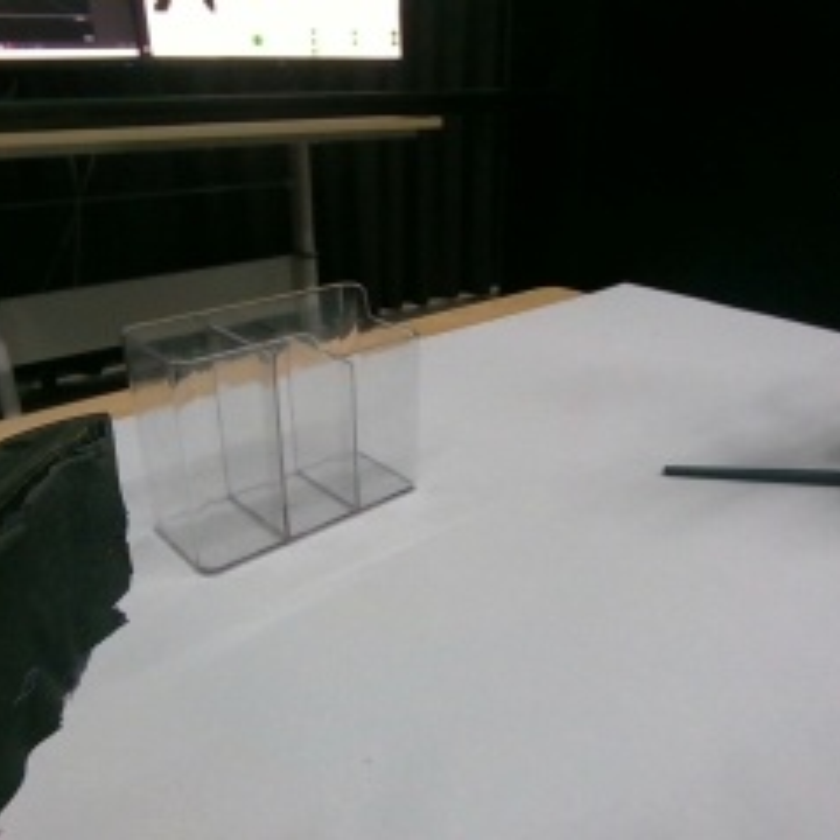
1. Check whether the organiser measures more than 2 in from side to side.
yes
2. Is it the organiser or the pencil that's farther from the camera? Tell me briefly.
It would be the pencil.
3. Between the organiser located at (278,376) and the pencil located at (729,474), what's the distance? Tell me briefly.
It's about 10 in.
